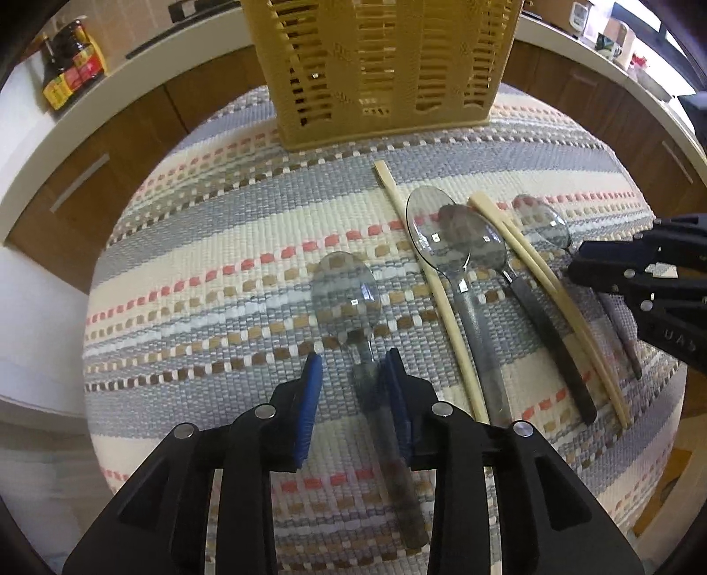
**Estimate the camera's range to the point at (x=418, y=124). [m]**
Its depth is about 0.179 metres.

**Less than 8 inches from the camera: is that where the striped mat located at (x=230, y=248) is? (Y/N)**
Y

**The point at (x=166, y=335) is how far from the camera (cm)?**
14.0 centimetres or so.

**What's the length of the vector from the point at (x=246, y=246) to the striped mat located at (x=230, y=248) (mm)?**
My estimate is 12 millimetres.

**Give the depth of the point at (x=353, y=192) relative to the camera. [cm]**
I'd estimate 16.5 centimetres.

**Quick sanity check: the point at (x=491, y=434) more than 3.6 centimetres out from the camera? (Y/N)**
Y

